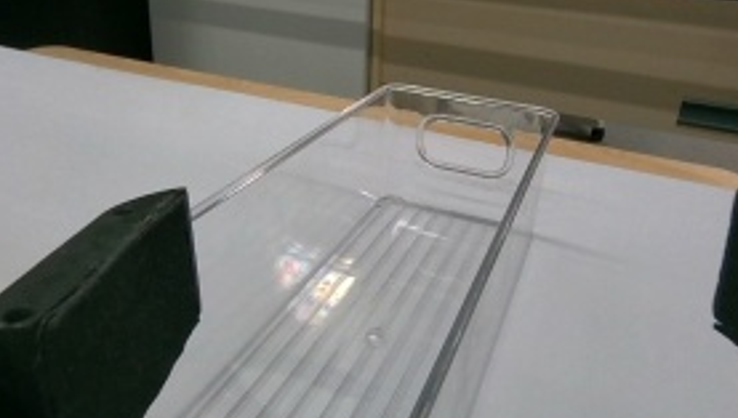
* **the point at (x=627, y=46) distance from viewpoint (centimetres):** 131.3
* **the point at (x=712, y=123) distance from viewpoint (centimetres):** 130.9
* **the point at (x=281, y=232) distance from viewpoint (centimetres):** 25.4
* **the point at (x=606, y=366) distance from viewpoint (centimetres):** 24.1
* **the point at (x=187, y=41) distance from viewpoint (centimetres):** 181.8
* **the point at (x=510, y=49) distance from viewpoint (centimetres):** 143.9
